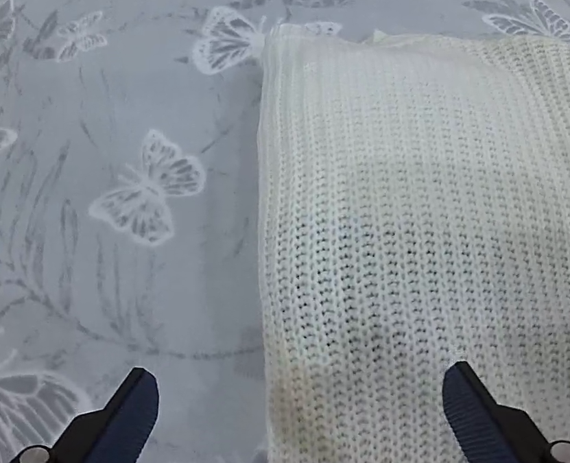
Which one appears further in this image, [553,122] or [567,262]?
[553,122]

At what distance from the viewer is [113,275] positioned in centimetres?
22.6

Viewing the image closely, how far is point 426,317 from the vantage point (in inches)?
6.30

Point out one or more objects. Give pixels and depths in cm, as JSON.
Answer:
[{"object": "bed", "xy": [59, 116], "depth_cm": 28.2}, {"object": "sweater", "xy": [449, 259], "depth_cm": 16.7}]

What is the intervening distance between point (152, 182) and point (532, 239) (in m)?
0.21

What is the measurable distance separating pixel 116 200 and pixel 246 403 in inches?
5.68

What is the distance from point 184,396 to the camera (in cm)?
19.6

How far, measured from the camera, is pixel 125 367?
20.3 centimetres

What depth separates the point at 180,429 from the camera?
0.19 metres

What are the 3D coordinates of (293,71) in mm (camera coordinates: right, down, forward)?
(4, -87, 220)

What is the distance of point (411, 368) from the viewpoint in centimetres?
15.4

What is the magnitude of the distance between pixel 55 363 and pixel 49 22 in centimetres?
33.8

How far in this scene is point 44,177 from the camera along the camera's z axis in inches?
10.15

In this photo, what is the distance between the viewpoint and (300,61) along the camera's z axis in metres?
0.22

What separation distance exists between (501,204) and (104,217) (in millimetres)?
220

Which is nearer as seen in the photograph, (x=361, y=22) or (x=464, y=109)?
(x=464, y=109)

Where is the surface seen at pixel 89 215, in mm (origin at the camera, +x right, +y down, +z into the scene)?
(-122, -11, 244)

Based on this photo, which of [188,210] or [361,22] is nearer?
[188,210]
